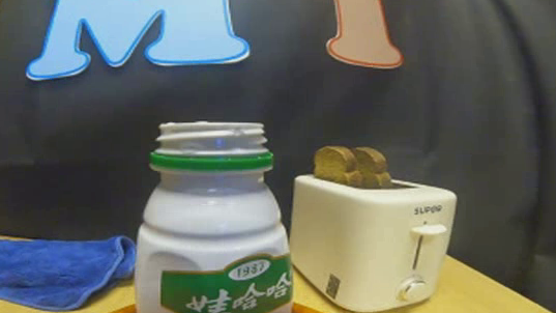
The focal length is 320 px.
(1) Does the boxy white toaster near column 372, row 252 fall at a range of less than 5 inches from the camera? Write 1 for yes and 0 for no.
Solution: 0
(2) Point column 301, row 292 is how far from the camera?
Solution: 329 millimeters
